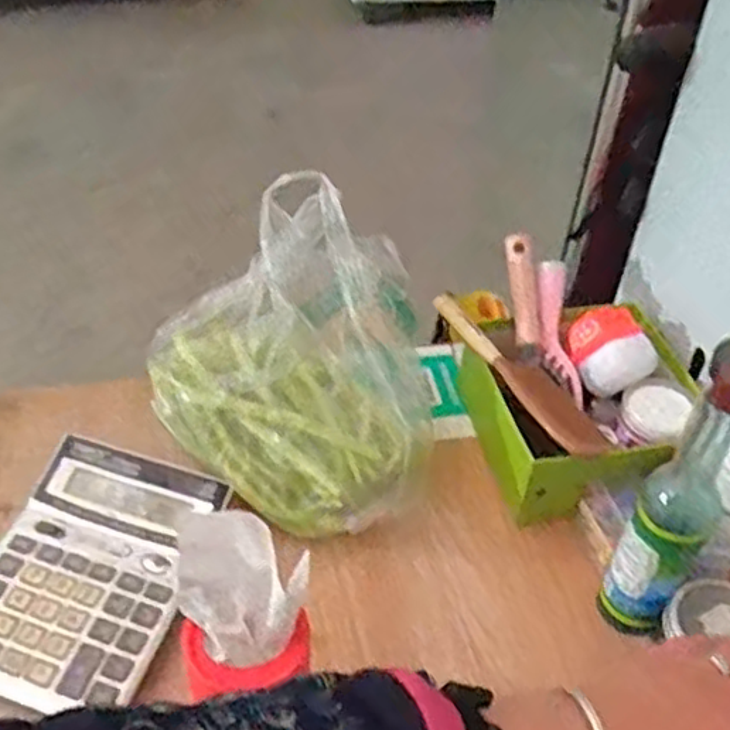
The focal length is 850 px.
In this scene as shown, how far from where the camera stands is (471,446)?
0.757m

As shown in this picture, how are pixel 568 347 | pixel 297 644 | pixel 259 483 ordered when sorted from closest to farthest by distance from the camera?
pixel 297 644 → pixel 259 483 → pixel 568 347

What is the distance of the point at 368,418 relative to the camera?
2.256 feet

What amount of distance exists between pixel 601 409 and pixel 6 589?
0.500 meters

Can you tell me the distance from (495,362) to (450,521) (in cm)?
13.3

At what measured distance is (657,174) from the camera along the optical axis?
739 millimetres

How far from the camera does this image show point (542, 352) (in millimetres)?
736

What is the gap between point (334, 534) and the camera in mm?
650

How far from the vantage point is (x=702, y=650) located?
44.6 cm

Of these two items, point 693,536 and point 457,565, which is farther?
point 457,565

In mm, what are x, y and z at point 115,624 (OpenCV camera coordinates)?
(-173, 180, 588)

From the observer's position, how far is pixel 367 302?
0.714 metres

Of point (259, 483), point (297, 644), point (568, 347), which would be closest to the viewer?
point (297, 644)

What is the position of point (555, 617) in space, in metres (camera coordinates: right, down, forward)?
(0.141, 0.187, 0.641)

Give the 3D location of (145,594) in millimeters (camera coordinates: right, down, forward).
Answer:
(-156, 163, 603)

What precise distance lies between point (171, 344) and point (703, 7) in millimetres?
483

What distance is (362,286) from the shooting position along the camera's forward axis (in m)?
0.714

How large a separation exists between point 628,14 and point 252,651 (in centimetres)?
54.4

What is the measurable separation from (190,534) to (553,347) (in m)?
0.410

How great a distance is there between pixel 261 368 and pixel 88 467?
15.8cm

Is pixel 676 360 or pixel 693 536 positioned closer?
pixel 693 536

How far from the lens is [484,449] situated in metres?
0.719
